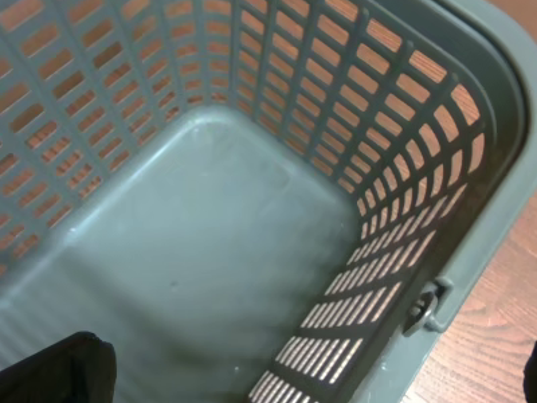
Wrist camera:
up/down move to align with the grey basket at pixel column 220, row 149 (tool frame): Down by 8 cm
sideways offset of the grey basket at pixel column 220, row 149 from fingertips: Left by 10 cm
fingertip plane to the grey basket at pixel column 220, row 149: 37 cm
